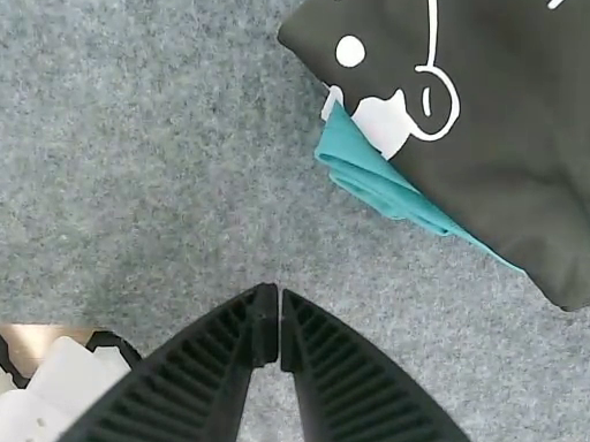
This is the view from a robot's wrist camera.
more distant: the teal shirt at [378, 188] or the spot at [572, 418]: the spot at [572, 418]
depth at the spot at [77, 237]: 23.7 cm
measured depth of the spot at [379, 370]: 10.1 cm
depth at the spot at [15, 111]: 22.0 cm
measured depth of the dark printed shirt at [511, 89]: 19.0 cm
